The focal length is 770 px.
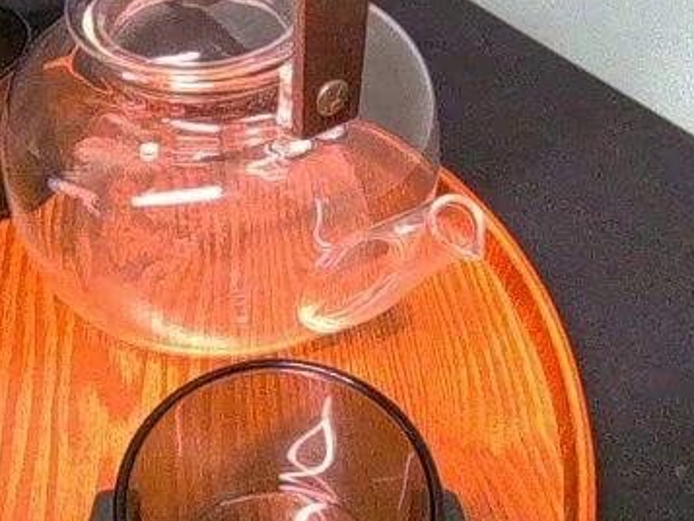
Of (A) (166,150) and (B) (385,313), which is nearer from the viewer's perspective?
(A) (166,150)

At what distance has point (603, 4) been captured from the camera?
37.3cm

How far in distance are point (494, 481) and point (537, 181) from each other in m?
0.14

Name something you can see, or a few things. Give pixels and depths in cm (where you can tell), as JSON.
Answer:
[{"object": "glass", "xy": [277, 508]}, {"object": "tray", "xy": [12, 389], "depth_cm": 23.8}]

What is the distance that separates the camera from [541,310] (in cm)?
26.3

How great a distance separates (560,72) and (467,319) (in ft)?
0.56

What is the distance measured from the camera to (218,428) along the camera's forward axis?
18.3 centimetres

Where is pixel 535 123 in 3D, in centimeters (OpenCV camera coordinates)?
(8.3, -6.1, 35.7)

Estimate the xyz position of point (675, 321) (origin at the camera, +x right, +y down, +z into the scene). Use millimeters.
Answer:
(112, 21, 279)

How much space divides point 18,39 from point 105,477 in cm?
17.6

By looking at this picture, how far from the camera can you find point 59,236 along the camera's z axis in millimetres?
222

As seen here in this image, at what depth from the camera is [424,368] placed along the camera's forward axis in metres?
0.25

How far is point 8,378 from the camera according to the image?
0.791ft

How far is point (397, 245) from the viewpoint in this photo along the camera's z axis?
8.28 inches

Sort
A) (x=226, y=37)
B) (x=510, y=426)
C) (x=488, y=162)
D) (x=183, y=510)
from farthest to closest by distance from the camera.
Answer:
(x=488, y=162), (x=510, y=426), (x=226, y=37), (x=183, y=510)

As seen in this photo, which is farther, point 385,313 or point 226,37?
point 385,313

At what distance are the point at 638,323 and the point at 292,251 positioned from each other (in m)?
0.13

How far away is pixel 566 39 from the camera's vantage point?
1.305ft
